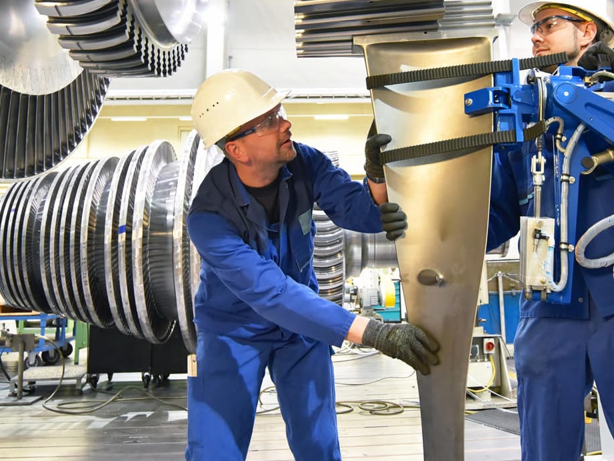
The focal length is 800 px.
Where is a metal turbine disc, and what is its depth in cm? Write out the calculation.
Location: (184, 245)
Edges: (187, 350), (191, 133)
Size in pixels = √((191 − 187)² + (350 − 133)²) = 217 px
Physical size ≈ 103.8 cm
Depth = focal length × physical size / size in pixels = 800 × 103.8 / 217 = 382.7 cm
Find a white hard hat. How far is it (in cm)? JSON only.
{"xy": [579, 3], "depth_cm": 233.5}
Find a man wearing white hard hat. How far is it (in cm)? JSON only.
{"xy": [596, 294], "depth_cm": 197.4}
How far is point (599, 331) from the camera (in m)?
1.980
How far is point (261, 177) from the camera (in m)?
2.444
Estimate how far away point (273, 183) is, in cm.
249.6
